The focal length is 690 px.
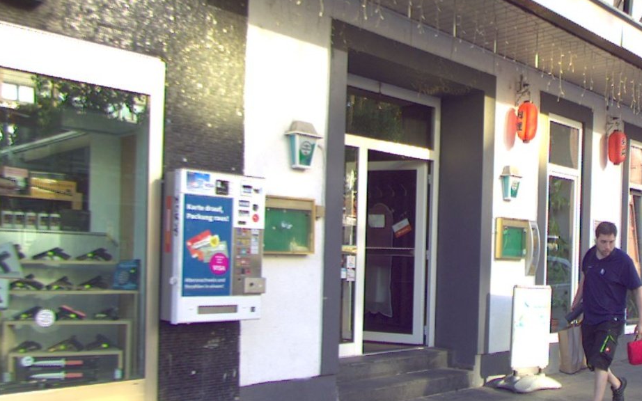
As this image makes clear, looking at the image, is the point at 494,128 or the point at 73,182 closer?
the point at 73,182

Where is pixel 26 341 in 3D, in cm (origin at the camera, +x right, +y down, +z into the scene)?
(-211, 100, 539)

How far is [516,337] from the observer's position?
7204mm

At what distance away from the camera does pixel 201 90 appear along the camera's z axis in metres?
5.37

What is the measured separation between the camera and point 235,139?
216 inches

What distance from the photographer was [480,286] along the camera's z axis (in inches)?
292

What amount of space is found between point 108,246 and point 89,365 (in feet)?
2.98

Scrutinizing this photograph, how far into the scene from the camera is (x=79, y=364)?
5034 millimetres

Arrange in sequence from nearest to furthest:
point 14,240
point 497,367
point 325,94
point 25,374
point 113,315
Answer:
point 25,374
point 14,240
point 113,315
point 325,94
point 497,367

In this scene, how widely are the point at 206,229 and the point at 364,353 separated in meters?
2.71

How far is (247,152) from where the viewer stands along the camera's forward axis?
18.7 ft

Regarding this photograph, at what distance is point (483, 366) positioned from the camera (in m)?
7.39

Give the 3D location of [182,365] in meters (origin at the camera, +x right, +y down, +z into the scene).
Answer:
(-0.98, 1.15, 5.13)

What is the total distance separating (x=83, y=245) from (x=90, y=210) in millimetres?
263

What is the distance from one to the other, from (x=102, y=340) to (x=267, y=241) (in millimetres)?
1503

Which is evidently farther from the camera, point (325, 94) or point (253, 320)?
point (325, 94)

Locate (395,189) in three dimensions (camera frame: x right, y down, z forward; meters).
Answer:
(1.16, -0.16, 10.61)

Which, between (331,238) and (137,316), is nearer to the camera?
(137,316)

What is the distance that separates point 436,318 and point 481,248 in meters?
0.99

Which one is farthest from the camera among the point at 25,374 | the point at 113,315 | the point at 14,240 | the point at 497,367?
the point at 497,367

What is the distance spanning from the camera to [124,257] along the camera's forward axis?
5.42 metres

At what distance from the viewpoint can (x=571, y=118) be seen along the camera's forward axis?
28.5ft

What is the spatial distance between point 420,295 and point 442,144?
5.61ft
